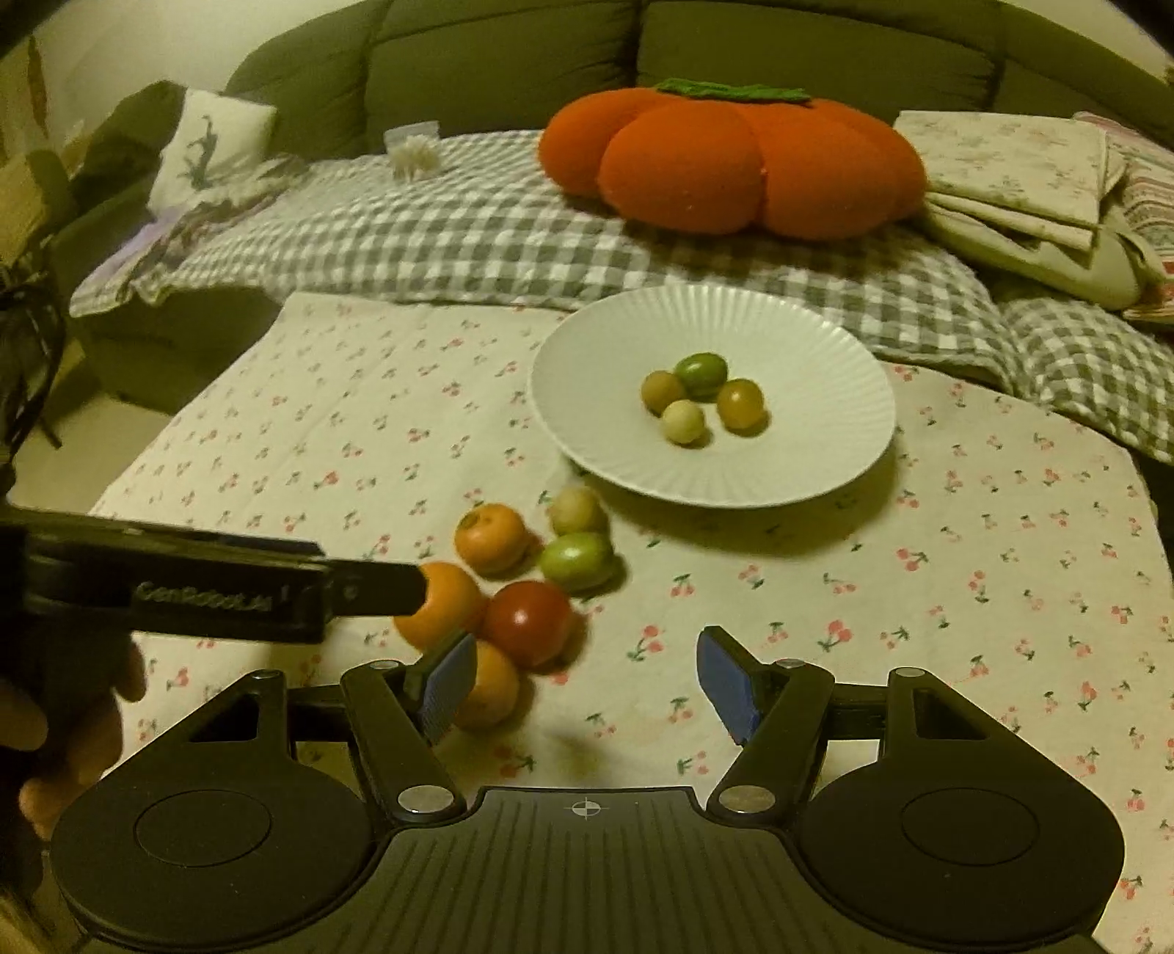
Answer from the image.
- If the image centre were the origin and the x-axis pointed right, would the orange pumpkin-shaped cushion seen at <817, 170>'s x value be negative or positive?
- Positive
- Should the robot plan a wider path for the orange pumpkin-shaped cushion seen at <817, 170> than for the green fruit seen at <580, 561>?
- Yes
